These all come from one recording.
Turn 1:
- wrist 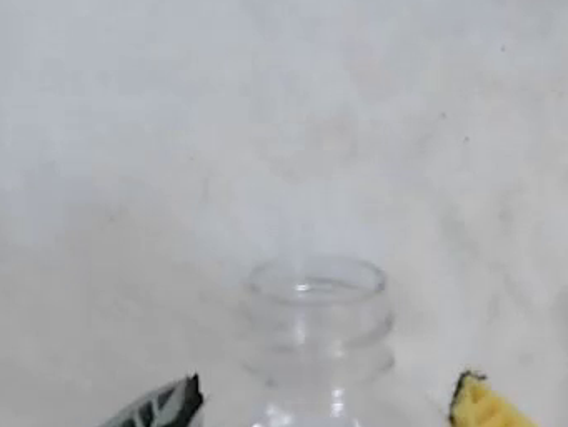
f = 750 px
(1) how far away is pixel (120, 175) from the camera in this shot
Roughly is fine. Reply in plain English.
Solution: The picture puts pixel (120, 175) at a depth of 0.16m.
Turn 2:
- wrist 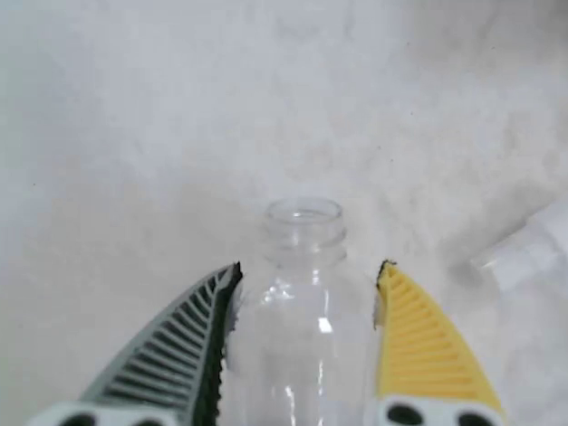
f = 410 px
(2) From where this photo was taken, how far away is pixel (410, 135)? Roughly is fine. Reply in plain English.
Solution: From where the picture was taken, pixel (410, 135) is about 0.15m away.
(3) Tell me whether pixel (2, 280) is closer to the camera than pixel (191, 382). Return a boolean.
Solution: False
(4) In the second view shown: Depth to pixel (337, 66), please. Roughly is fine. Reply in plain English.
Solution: Seen from the camera, pixel (337, 66) lies at a depth of 0.15m.
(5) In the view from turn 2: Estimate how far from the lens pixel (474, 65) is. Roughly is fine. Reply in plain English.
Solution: Measured from the camera, pixel (474, 65) is 0.15m away.
